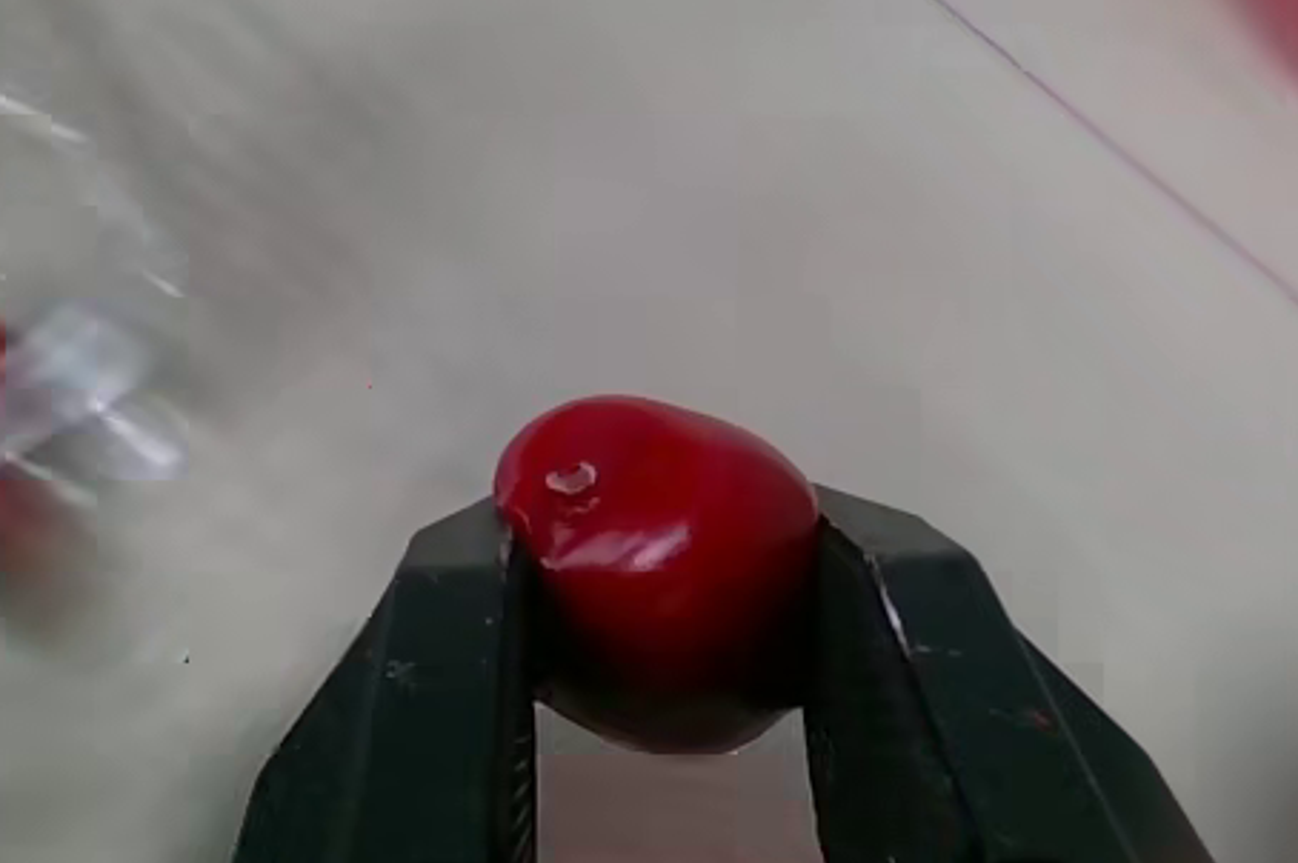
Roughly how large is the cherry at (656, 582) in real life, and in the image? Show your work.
Actual size ≈ 2.4 cm
Endpoints: (656, 401), (656, 707)
Size in the image = 707 - 401 = 306 px
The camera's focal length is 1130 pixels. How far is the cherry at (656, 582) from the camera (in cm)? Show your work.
Depth = focal length · actual size / size in the image = 1130 · 2.4 / 306 = 8.9 cm
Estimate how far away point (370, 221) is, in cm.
26.7
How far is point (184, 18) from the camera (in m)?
0.289
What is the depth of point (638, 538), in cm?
8.2
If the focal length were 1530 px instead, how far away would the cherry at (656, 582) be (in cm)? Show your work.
Depth = focal length · actual size / size in the image = 1530 · 2.4 / 306 = 12.0 cm
